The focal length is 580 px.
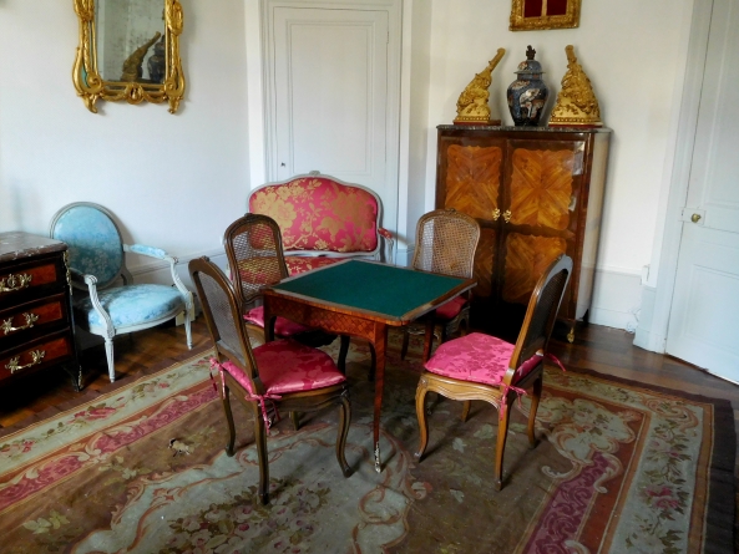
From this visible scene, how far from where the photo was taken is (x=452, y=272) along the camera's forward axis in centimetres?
315

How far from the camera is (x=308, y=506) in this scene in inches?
86.6

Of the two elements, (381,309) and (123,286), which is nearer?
(381,309)

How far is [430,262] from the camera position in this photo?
3233 millimetres

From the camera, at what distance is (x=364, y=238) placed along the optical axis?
164 inches

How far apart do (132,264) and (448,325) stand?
85.6 inches

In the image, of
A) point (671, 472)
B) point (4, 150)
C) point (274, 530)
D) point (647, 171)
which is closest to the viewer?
point (274, 530)

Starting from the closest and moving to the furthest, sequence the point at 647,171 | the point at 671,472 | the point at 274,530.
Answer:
the point at 274,530 < the point at 671,472 < the point at 647,171

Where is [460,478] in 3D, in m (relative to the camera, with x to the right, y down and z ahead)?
(0.37, 0.83, 2.37)

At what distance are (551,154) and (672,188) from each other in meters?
0.74

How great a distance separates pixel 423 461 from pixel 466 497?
0.28m

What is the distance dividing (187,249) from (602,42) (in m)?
3.21

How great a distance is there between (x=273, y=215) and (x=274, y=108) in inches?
34.5

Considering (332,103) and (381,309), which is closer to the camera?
(381,309)

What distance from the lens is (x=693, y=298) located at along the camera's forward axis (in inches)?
138

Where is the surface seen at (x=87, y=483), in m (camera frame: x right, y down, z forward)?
(-1.13, 0.83, 2.32)

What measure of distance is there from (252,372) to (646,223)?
3030 mm

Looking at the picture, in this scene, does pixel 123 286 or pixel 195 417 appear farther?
pixel 123 286

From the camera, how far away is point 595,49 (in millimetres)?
3881

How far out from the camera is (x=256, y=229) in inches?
117

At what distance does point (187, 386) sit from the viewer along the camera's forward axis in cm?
315

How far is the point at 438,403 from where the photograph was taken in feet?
9.77

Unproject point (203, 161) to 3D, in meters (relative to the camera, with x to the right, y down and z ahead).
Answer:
(-1.21, -0.85, 4.20)
